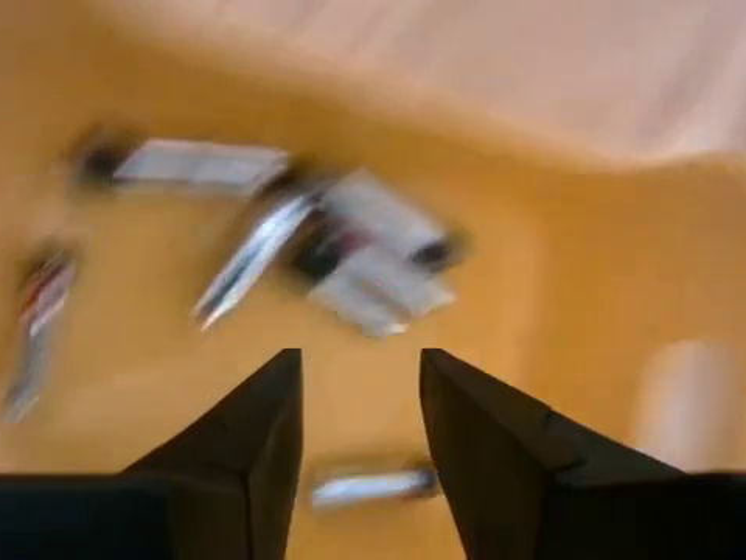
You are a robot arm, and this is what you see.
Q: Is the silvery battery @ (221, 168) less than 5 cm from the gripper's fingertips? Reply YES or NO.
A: NO
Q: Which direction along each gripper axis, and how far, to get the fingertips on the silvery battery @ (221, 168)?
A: 3.8 cm to the left; 3.7 cm up; 5.2 cm forward
